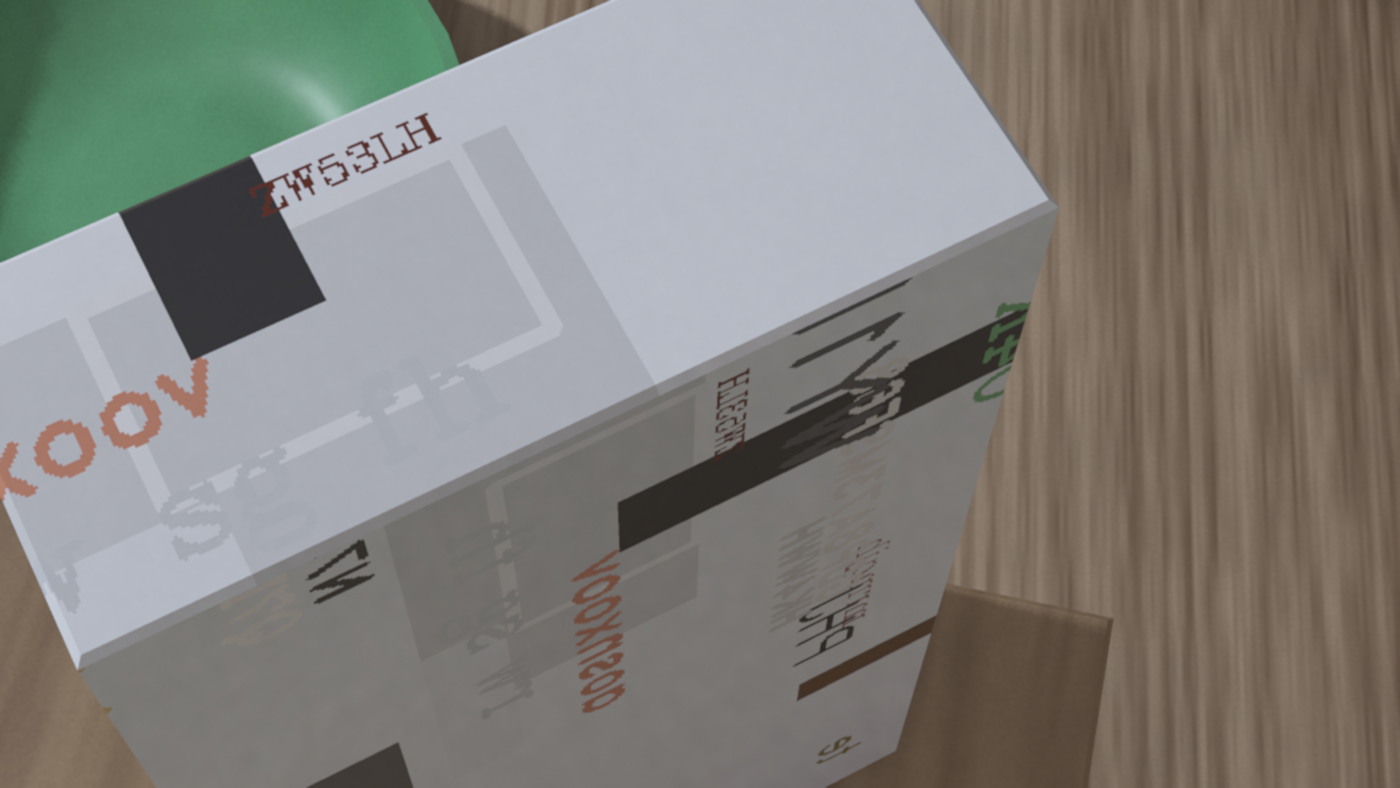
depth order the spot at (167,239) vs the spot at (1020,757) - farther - The spot at (1020,757)
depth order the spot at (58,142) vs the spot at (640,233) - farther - The spot at (58,142)
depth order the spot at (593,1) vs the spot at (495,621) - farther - The spot at (593,1)
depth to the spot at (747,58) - 9.0 in
